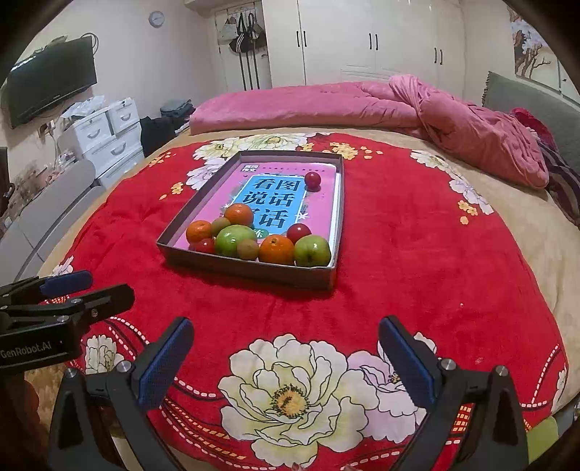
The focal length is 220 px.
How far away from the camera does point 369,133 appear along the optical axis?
63.8 cm

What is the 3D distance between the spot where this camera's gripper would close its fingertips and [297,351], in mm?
78

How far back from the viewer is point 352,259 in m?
0.256

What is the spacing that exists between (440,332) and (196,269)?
0.959 ft

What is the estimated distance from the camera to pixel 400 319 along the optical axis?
193 millimetres

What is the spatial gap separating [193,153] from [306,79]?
234.8 centimetres

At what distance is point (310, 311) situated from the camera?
21.8 centimetres

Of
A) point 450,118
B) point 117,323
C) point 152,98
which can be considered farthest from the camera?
point 152,98

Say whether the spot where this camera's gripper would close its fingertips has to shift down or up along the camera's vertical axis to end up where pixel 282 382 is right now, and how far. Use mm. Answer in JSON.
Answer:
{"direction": "down", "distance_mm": 73}

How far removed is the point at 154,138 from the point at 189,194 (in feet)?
4.776

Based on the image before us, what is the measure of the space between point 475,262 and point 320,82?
106.52 inches

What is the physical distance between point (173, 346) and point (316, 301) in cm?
16.3

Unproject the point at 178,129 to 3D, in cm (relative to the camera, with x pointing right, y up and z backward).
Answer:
(-94.9, 108.1, -154.2)

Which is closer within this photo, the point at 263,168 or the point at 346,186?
the point at 346,186

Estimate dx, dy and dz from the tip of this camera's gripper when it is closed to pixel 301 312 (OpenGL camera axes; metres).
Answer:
(0.013, -0.023, -0.089)

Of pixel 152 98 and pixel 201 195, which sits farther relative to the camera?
pixel 152 98

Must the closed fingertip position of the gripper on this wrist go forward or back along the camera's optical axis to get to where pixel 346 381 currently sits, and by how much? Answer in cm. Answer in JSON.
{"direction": "forward", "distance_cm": 3.0}

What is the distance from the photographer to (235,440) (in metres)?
0.136

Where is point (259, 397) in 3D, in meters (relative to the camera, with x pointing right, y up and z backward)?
(-0.024, -0.122, -0.159)

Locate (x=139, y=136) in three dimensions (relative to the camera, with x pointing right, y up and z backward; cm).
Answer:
(-110.4, 87.2, -121.0)

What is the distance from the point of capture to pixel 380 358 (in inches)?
6.58

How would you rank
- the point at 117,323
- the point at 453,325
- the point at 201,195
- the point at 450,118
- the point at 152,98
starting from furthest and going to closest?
the point at 152,98 → the point at 450,118 → the point at 201,195 → the point at 117,323 → the point at 453,325

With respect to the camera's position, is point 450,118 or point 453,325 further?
point 450,118

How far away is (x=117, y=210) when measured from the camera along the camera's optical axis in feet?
1.284

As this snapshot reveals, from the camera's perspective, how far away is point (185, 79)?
190.8cm

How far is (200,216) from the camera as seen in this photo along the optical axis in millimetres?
338

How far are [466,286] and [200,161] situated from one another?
603 millimetres
